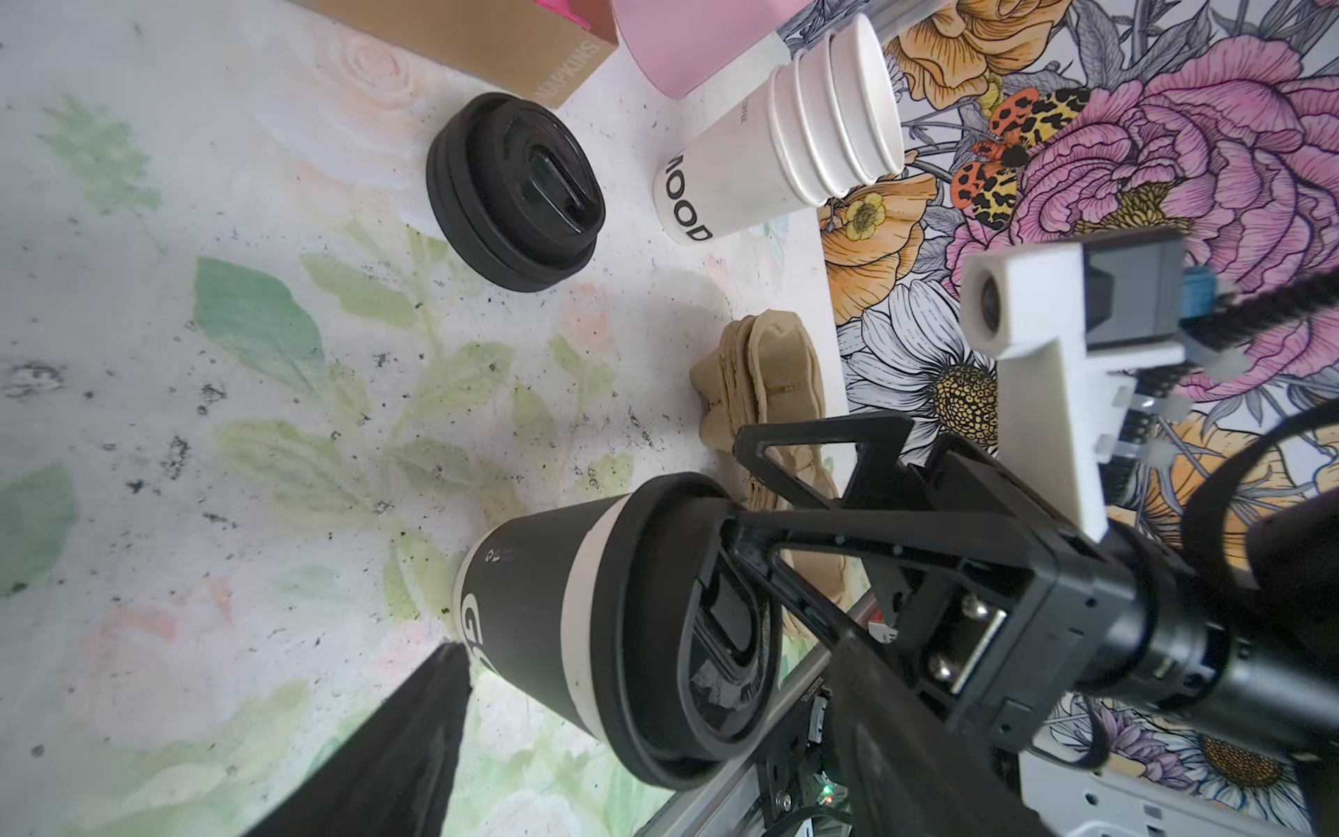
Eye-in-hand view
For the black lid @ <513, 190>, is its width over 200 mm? no
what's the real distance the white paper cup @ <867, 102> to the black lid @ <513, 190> approx. 0.198 m
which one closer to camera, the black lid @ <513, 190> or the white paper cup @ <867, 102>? the black lid
